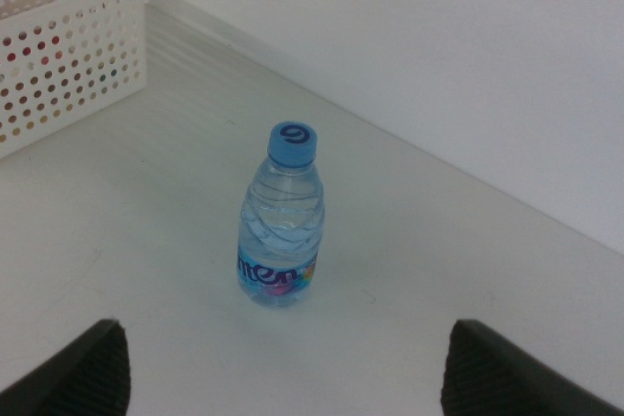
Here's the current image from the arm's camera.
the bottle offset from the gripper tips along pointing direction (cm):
23.8
